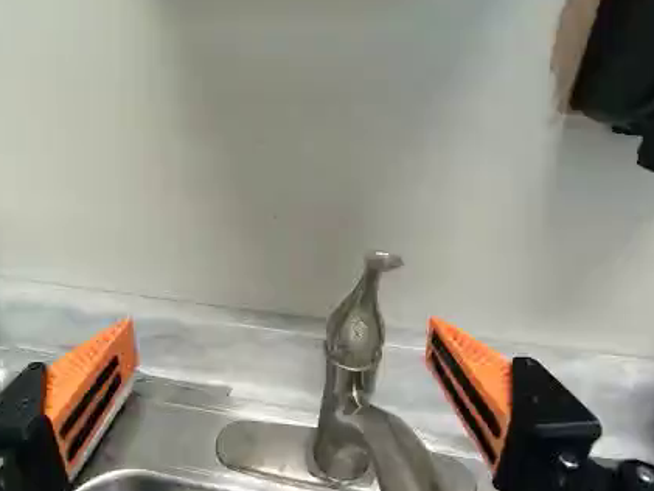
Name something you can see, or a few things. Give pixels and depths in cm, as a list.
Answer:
- curved metal faucet (350, 390): 31.1 cm

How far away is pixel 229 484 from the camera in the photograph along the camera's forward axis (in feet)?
1.182

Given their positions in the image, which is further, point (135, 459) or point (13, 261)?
point (13, 261)

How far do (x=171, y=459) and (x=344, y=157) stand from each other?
1.169 feet

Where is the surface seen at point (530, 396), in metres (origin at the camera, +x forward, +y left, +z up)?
(0.127, -0.064, -0.049)

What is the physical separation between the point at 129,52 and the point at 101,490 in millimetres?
424

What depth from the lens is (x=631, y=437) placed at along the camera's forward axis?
0.436 metres

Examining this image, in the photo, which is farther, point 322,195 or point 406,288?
point 406,288

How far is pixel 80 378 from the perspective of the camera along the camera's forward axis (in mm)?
122

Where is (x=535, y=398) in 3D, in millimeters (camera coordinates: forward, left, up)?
(126, -65, -49)

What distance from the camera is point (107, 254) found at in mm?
416

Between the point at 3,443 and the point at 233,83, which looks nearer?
the point at 3,443

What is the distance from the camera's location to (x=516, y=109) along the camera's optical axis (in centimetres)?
31.4

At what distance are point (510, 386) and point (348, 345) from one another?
0.558 ft

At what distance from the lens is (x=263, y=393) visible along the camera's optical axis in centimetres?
45.3

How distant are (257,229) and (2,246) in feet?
1.134

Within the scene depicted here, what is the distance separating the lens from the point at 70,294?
43.9 centimetres

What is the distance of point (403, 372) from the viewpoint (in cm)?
43.4
